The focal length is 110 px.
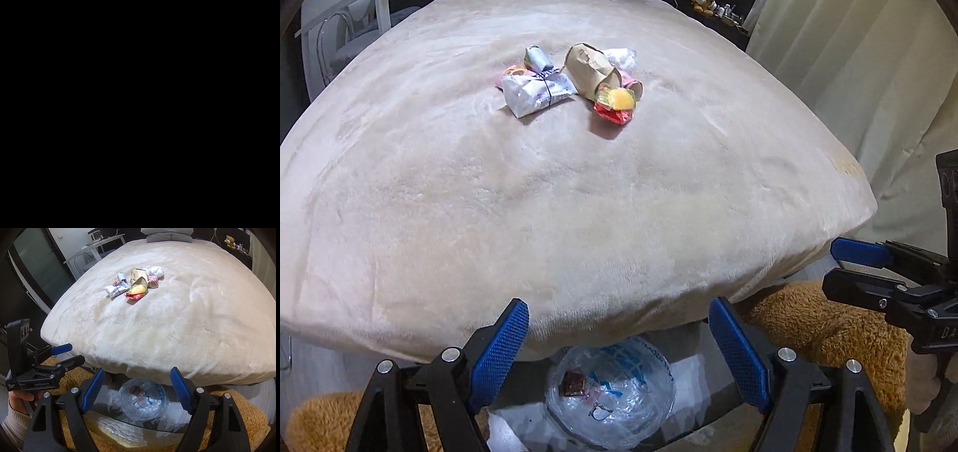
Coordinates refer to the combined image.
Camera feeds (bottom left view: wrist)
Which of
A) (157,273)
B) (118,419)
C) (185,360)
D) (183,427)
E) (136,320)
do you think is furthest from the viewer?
(118,419)

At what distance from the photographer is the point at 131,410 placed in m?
0.493

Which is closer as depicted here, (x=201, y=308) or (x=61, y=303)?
(x=201, y=308)

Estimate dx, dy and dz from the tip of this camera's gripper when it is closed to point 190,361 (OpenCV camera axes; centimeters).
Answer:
(11.6, 0.4, 7.8)

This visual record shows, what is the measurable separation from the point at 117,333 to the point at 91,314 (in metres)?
0.133

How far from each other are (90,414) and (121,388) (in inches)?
9.07

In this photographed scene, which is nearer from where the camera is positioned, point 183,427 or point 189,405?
point 189,405

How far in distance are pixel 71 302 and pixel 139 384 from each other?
59.3 centimetres

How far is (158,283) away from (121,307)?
15.1cm

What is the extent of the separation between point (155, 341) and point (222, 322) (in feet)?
0.617

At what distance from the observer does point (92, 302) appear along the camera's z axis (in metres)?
0.351

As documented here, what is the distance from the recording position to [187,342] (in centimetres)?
21.6

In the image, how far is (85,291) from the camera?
42.4cm

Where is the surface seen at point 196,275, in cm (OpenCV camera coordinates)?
(22.9, -25.8, 29.8)

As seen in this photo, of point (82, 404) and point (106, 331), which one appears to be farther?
point (106, 331)

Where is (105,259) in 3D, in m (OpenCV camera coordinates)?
(-0.300, -0.809, 0.756)

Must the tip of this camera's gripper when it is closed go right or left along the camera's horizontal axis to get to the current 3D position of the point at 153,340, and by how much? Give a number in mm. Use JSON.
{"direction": "right", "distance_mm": 39}

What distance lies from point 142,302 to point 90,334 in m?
0.185

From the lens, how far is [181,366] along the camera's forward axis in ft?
0.707

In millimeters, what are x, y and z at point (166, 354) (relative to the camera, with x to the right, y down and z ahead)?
(66, 27, 226)

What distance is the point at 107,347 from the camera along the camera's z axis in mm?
278

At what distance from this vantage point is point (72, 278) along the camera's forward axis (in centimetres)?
120.8

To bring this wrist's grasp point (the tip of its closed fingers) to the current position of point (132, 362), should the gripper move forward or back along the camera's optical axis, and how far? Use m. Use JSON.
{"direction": "forward", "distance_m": 0.126}

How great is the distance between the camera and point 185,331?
0.223m

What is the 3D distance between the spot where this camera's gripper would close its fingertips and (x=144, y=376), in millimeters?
178

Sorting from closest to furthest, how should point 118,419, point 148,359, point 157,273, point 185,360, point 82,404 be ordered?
point 82,404
point 185,360
point 148,359
point 157,273
point 118,419

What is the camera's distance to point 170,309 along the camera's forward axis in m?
0.254
